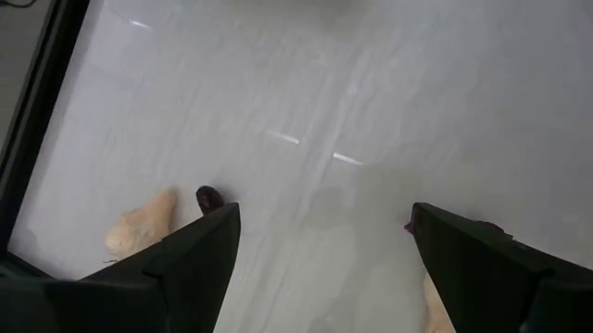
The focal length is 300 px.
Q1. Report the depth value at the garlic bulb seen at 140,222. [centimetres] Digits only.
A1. 23.7

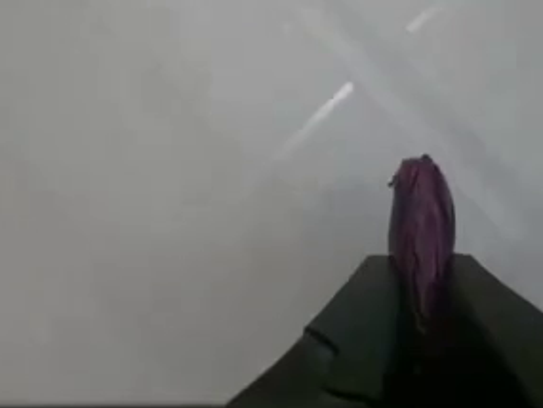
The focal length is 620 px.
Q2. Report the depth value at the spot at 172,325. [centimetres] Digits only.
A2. 16.2

